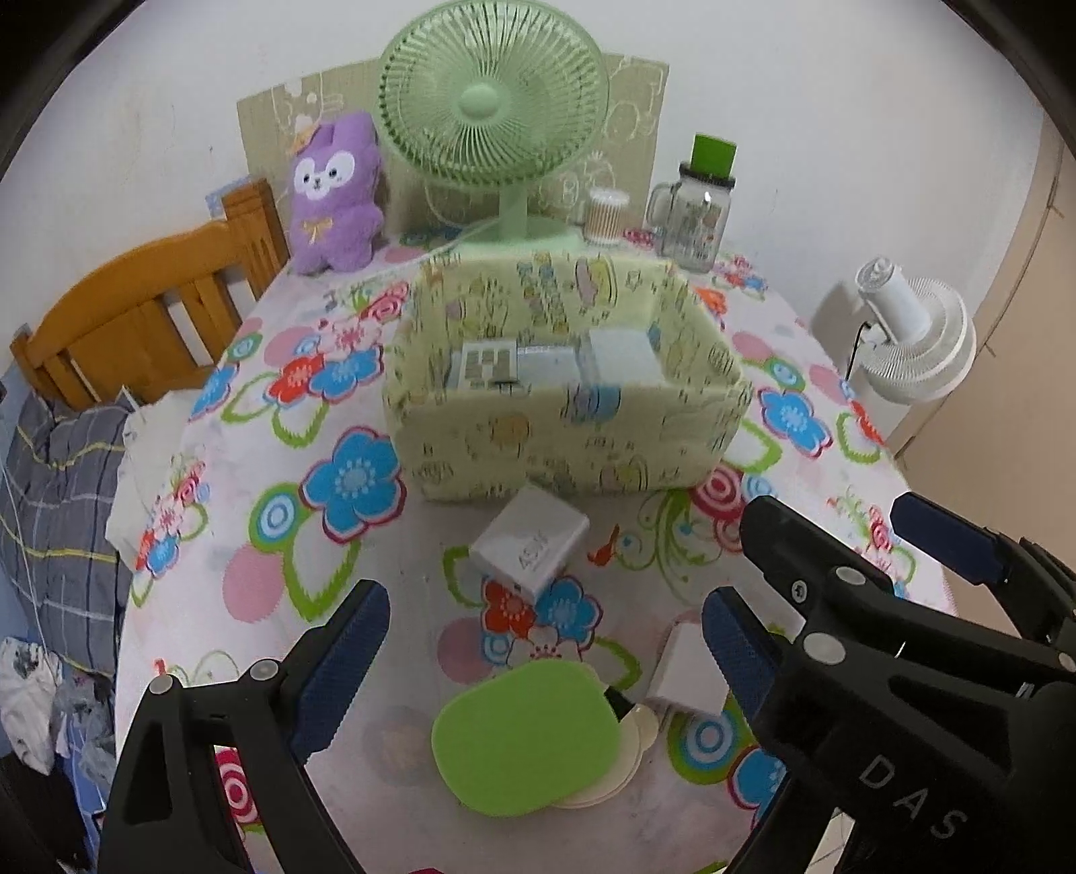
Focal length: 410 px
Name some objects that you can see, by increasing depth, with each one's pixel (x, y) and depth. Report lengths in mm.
small white box: [687, 676], 186 mm
fabric storage box: [455, 444], 212 mm
small white box: [524, 548], 223 mm
small white box: [610, 355], 300 mm
purple plush toy: [335, 220], 394 mm
glass mason jar mug: [688, 216], 417 mm
cotton swab container: [604, 224], 479 mm

